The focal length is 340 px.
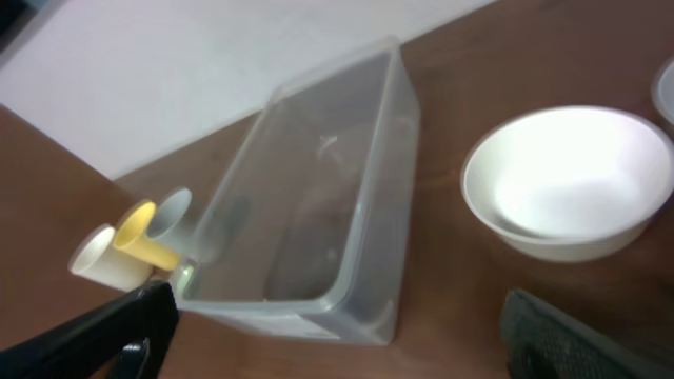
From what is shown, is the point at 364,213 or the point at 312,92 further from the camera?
the point at 312,92

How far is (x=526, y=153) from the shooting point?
0.281m

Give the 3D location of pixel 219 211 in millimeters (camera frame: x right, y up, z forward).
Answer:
(-114, -23, 339)

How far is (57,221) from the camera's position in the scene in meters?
0.896

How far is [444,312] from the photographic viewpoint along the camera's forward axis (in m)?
0.255

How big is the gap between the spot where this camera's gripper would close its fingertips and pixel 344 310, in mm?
121

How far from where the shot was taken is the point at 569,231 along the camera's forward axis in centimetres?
23.9

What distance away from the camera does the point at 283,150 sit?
0.422 metres

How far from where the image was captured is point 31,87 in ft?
2.701

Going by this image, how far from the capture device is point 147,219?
19.12 inches

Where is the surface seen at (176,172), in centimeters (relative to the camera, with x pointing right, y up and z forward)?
(-34.7, 3.5, 75.0)

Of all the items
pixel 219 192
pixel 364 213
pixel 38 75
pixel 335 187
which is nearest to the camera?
pixel 364 213

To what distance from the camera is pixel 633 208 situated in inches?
8.75

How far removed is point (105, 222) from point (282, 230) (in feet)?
2.077

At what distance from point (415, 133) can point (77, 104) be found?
873 mm

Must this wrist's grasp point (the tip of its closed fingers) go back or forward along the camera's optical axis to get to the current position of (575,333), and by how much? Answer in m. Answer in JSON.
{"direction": "back", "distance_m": 0.029}

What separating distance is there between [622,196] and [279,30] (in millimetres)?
556

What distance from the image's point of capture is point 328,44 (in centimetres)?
61.2

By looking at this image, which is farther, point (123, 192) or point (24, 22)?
point (123, 192)

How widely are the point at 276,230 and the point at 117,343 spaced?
32.1cm

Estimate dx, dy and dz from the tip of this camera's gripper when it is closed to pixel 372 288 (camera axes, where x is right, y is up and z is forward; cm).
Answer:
(2.7, -3.5, 14.2)

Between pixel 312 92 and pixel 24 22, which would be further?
pixel 24 22

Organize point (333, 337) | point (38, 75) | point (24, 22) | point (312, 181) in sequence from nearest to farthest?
point (333, 337) → point (312, 181) → point (24, 22) → point (38, 75)

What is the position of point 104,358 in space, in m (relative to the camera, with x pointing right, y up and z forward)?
(-0.049, -0.036, 0.072)

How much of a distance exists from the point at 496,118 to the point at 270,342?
0.313m

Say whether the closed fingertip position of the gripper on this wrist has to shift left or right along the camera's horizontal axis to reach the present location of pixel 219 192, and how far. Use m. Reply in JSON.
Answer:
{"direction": "left", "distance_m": 0.116}

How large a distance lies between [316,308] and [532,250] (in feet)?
0.500
